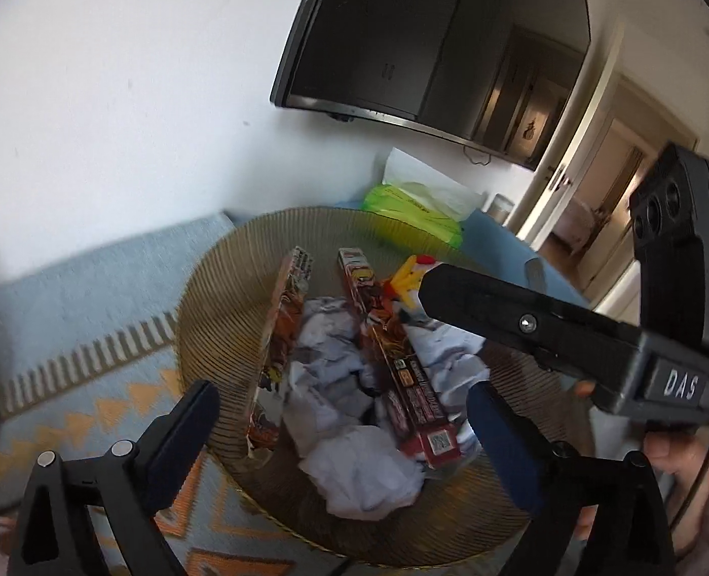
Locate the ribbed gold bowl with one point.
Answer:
(212,312)

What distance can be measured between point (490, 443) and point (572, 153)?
1.613 meters

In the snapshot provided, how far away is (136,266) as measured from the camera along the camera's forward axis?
0.240 meters

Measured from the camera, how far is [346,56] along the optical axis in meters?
0.200

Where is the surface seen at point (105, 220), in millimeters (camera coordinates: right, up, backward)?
(-244, 69, -231)

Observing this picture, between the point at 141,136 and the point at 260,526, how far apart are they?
32.0cm

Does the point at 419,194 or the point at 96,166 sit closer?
the point at 96,166

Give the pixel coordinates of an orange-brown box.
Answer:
[283,342]

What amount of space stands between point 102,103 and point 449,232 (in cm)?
41.7

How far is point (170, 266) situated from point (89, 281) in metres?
0.083

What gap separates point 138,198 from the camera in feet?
0.812

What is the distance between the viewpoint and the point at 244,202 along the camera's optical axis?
360 mm

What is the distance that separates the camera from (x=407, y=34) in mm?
221

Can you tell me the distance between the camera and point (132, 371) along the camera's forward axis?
0.174m

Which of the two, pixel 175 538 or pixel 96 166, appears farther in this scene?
pixel 96 166

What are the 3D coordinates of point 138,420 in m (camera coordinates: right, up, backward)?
(-0.138, -0.085, -0.152)

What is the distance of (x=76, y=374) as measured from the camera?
0.492ft

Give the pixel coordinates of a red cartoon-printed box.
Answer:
(395, 362)

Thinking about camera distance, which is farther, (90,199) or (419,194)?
(419,194)

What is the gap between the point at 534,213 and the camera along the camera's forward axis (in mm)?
1364
